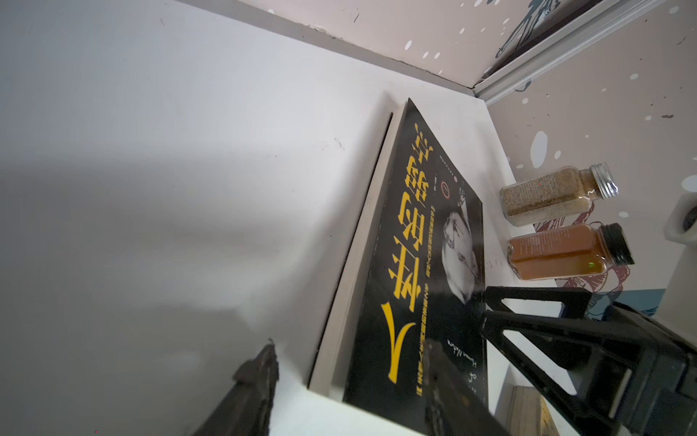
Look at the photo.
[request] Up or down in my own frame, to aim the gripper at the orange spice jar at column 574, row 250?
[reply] down
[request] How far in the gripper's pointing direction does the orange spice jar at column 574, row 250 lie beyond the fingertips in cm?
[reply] 16.1
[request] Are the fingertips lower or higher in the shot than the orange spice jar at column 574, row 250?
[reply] lower
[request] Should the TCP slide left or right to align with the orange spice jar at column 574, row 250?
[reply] right
